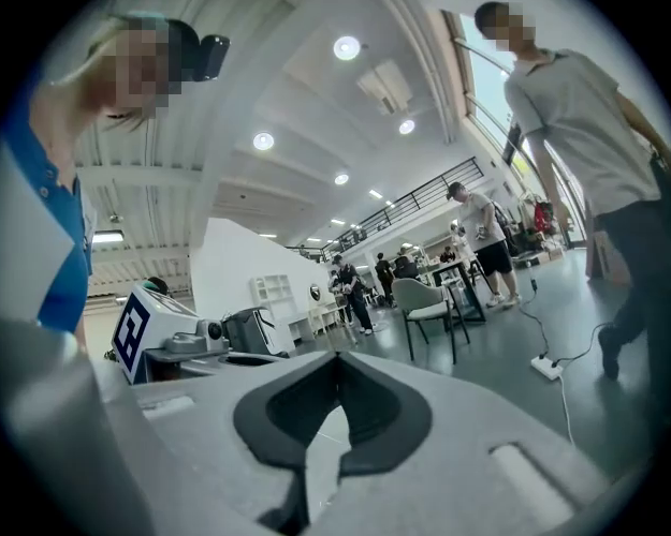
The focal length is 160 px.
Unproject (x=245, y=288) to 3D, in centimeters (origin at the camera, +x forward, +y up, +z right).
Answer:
(345.2, -47.4, -207.8)

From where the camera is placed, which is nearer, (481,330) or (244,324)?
(481,330)

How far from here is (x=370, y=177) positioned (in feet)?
20.125

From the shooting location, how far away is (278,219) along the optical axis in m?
7.767

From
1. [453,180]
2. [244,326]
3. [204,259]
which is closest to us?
[244,326]

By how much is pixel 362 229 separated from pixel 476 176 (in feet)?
15.282

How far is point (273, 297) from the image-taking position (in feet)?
12.578

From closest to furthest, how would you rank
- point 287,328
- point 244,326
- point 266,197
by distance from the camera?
1. point 244,326
2. point 287,328
3. point 266,197

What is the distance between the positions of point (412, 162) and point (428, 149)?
2.652 feet

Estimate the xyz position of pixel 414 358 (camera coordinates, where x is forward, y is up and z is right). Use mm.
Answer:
(1341, -879, 766)

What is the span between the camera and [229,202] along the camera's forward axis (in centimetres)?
533.2

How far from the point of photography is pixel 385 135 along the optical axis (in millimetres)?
4806

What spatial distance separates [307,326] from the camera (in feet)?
12.901

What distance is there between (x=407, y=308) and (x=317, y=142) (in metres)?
5.734

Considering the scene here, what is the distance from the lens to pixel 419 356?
1.342 m

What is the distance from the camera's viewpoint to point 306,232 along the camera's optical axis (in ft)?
27.866

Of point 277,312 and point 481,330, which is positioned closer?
point 481,330

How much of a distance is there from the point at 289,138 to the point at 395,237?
16.021 feet

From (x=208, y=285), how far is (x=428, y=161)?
7537 mm

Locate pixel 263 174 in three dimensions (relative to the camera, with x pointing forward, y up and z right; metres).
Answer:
(5.012, 3.308, -2.539)

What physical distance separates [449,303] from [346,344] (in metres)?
2.003

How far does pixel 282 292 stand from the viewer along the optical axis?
4107 millimetres
